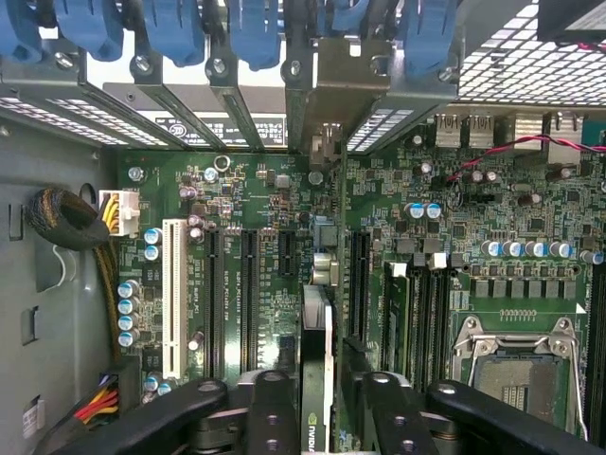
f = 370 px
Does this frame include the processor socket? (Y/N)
Y.
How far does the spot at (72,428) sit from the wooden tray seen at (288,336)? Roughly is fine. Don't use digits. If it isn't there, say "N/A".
N/A
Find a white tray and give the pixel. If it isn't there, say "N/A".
N/A
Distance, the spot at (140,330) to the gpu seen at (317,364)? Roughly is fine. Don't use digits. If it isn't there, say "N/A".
Twelve centimetres.
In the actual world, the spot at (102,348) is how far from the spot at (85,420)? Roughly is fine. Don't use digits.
Four centimetres.
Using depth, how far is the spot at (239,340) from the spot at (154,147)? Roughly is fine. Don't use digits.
Twelve centimetres.
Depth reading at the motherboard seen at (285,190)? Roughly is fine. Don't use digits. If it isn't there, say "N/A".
Twenty-one centimetres.
